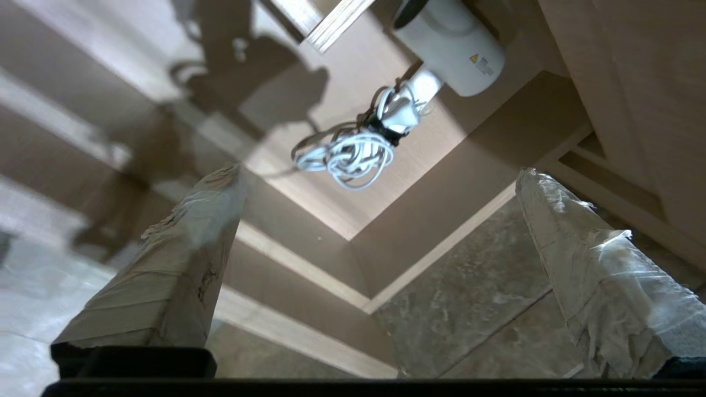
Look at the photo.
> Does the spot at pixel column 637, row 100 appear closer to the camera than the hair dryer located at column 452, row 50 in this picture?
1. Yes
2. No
1
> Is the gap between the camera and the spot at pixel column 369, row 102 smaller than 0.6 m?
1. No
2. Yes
2
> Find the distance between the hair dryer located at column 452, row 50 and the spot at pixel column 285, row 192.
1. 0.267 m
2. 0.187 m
1
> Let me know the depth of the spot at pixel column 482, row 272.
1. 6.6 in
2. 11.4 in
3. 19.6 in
3
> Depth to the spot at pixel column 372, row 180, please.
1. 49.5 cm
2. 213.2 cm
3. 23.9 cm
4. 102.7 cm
1
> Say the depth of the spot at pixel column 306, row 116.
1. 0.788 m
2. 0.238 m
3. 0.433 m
3
